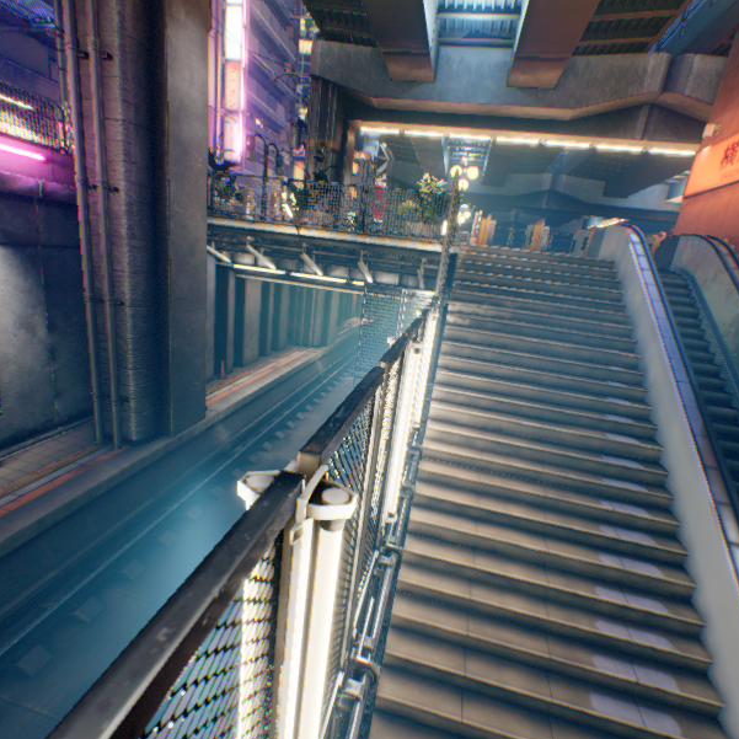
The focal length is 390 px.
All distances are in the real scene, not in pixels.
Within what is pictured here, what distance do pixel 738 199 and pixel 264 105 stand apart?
38.0 meters

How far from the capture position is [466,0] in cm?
1525

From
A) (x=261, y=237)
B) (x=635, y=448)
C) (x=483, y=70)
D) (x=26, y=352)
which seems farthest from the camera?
(x=483, y=70)

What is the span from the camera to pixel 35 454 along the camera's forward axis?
9.58 meters

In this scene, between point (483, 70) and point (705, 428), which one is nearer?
point (705, 428)

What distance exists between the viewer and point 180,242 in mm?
10144

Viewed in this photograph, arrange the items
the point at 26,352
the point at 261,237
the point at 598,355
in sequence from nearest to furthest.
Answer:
the point at 598,355 → the point at 26,352 → the point at 261,237

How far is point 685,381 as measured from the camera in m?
6.81

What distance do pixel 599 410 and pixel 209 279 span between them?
43.4 ft

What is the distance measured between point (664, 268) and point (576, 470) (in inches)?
330

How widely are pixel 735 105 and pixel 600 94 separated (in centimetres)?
550

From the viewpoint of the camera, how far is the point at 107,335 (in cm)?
994

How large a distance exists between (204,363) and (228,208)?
5124 mm

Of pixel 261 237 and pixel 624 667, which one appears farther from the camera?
pixel 261 237

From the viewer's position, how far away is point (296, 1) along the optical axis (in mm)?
40384

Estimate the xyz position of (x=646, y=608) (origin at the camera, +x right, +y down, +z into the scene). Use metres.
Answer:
(3.69, 3.18, 5.19)

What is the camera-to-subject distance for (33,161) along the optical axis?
9.31 m

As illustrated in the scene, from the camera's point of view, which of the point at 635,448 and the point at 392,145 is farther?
the point at 392,145

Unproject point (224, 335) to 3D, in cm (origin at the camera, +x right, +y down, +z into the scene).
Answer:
(-610, -143, 1659)

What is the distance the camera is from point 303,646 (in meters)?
1.36

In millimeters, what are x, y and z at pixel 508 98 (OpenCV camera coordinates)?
(6410, -12466, 18217)

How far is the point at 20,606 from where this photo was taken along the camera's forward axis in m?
7.11

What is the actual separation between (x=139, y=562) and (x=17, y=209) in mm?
8174
